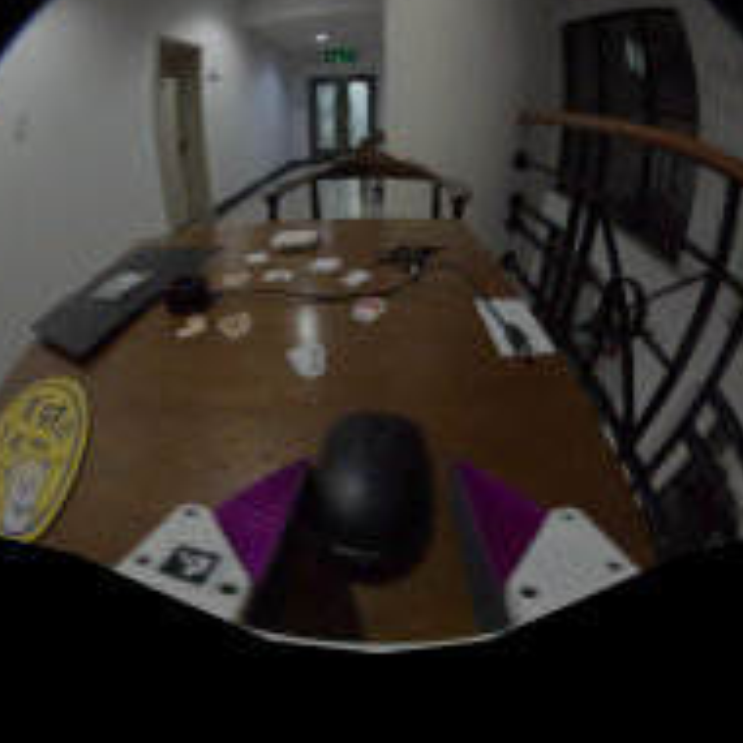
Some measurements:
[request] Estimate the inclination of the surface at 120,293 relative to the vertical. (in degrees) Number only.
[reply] 87
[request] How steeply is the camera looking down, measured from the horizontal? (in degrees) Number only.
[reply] 41
